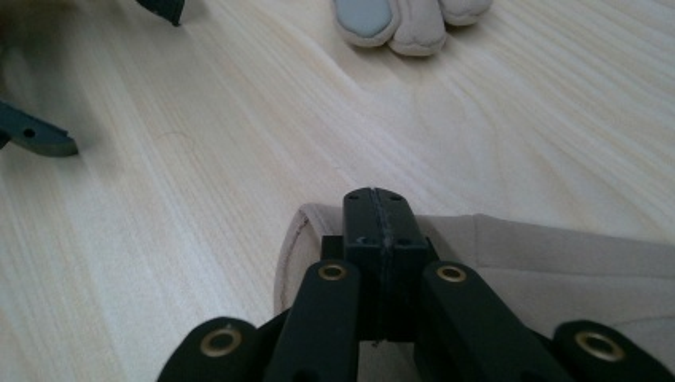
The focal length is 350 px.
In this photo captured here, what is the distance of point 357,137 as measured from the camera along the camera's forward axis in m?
0.13

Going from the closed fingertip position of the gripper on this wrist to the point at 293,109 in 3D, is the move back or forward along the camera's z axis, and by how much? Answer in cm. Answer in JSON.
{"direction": "forward", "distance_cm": 3.0}

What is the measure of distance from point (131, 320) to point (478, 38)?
17.1cm

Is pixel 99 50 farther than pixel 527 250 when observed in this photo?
Yes

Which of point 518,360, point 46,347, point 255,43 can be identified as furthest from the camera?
point 255,43

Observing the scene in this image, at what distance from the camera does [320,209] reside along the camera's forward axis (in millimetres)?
118

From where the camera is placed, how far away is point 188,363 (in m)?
0.05

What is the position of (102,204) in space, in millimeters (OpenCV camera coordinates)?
(-92, 5, 134)

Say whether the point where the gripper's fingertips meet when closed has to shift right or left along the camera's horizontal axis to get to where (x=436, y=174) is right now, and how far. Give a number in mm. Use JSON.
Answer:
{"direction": "right", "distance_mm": 27}

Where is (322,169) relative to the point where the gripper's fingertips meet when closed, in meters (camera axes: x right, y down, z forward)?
(-0.014, -0.014, 0.017)

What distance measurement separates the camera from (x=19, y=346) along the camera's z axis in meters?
0.12

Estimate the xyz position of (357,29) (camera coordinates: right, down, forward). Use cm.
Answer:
(0.8, -6.4, 13.8)

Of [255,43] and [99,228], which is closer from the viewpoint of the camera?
[99,228]

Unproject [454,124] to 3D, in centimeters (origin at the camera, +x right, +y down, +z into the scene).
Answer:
(4.5, -2.5, 13.1)

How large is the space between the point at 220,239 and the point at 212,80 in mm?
76

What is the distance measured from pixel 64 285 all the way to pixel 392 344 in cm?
11.7

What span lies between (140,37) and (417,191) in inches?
6.21

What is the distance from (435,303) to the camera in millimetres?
63

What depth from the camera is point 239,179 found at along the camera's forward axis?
5.19 inches

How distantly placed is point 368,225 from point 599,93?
11.3 centimetres

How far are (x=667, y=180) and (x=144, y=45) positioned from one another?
0.22m

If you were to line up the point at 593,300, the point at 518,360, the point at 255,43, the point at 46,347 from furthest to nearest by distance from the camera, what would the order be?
1. the point at 255,43
2. the point at 46,347
3. the point at 593,300
4. the point at 518,360

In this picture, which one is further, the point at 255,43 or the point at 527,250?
the point at 255,43

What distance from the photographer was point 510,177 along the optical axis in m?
0.12

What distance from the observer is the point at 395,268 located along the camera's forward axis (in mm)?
73

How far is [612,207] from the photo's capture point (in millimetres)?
112

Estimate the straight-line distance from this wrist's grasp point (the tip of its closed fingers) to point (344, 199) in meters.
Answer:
0.02
